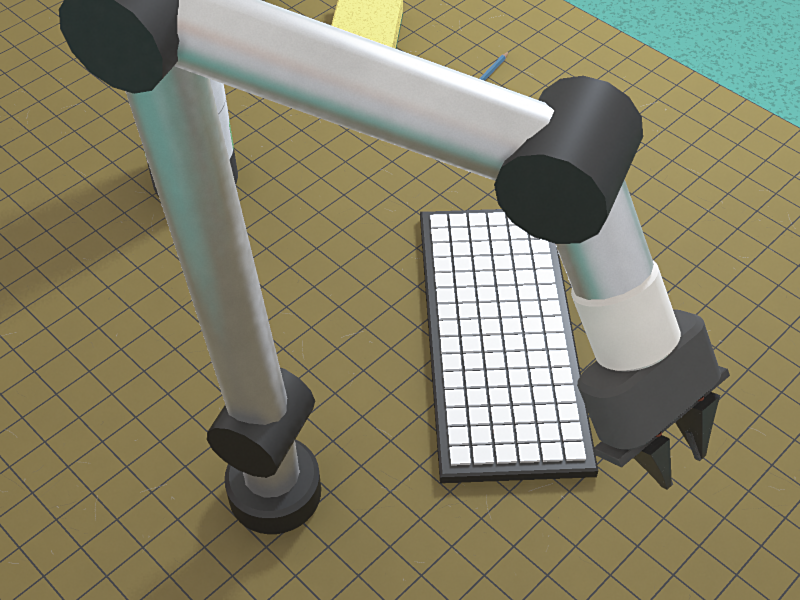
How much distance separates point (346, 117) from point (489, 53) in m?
0.763

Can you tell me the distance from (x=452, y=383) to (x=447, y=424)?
0.133 feet

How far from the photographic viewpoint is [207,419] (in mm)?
937

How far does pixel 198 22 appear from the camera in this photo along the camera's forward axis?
0.515 metres

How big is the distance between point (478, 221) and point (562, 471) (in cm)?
28.3

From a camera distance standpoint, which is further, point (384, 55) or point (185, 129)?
point (185, 129)

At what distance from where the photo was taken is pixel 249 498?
33.43 inches

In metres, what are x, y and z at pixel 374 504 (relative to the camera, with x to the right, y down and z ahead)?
(-0.021, 0.167, 0.885)

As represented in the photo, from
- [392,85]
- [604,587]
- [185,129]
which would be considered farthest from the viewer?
[604,587]

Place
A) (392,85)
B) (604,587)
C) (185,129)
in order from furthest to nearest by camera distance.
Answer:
(604,587), (185,129), (392,85)

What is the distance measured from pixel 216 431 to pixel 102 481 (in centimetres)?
17.7

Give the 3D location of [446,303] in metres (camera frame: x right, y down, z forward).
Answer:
(0.043, 0.003, 1.000)

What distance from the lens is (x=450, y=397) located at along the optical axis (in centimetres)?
93.1

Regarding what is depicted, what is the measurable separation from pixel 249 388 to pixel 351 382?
0.758 feet

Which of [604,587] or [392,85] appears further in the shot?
[604,587]

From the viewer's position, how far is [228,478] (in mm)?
861

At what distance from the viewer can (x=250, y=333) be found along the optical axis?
70.1cm

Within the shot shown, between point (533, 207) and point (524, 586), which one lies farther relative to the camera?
point (524, 586)

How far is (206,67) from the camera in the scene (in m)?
0.527

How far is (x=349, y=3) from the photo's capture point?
1.257 m

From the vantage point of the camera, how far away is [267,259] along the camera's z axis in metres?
1.054

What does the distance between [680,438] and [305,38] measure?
0.551 metres

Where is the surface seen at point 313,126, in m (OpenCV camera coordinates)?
(-0.094, -0.188, 1.176)
